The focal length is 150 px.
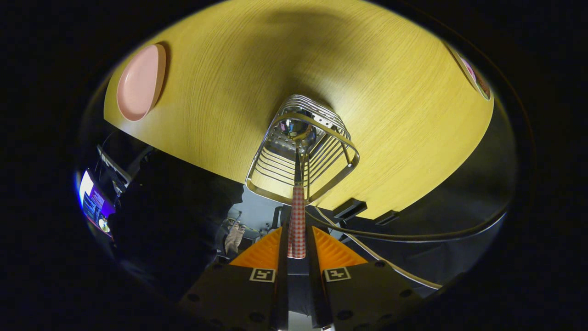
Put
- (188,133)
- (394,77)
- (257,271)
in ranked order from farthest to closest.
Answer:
(188,133) → (394,77) → (257,271)

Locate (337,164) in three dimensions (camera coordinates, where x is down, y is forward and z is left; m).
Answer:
(-0.013, 0.251, -0.069)

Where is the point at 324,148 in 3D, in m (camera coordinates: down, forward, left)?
(-0.039, 0.219, -0.040)

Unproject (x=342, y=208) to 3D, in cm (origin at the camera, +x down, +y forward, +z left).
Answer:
(10.2, 33.9, -10.6)

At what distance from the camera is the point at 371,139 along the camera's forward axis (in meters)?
0.207

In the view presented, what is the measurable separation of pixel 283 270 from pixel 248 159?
21.7cm

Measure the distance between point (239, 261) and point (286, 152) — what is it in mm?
188

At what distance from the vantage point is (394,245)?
20.42 inches

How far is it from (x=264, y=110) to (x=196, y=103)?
0.115 meters

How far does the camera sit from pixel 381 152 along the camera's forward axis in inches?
8.77

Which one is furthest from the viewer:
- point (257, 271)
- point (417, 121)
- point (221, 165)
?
point (221, 165)

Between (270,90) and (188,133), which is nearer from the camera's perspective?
(270,90)

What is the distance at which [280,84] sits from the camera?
0.155 metres

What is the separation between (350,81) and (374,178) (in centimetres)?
20.7

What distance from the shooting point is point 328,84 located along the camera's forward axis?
0.499ft

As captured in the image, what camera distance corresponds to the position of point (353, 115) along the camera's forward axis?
0.181 meters

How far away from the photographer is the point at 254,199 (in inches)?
51.32

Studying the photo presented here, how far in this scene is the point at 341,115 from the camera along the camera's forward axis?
0.601 ft

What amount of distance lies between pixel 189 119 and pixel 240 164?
0.445 ft

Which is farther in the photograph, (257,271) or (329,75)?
(329,75)

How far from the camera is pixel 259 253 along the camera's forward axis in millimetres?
91

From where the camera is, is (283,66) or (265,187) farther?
(265,187)

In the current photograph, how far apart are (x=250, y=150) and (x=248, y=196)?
1.134 metres
